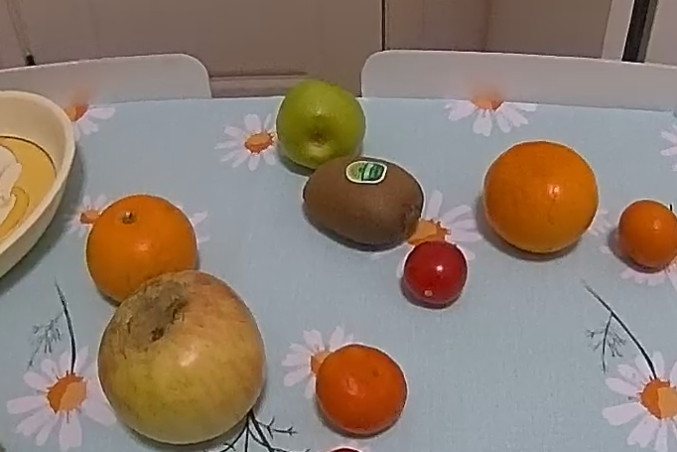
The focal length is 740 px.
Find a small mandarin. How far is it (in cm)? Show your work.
Pixel: (648, 231)
Edges: (638, 270), (661, 202)
Apparent size = √((661 - 638)² + (270 - 202)²) = 72 px
True size ≈ 3.9 cm
Depth = focal length · true size / apparent size = 740 · 3.9 / 72 = 40.1 cm
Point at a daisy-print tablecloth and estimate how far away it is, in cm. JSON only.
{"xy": [587, 314], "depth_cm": 37.2}
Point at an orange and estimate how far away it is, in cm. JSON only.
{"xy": [142, 244], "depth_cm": 34.7}
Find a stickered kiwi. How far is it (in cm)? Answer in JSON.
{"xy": [363, 202], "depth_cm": 37.6}
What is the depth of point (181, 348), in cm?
28.1
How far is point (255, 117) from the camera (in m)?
0.470
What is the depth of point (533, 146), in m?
0.380
